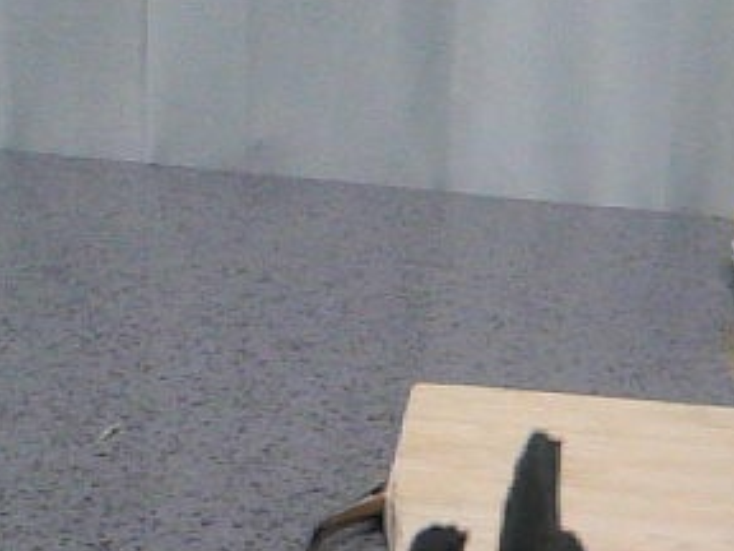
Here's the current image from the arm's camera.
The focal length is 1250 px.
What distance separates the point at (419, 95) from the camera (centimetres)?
76.1 centimetres
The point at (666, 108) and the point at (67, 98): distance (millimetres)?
360 millimetres
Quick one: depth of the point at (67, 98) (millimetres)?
780 millimetres
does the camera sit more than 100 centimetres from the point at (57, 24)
nope
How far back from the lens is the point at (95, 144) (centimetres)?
78.7 centimetres
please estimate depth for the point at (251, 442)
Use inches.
16.0 inches
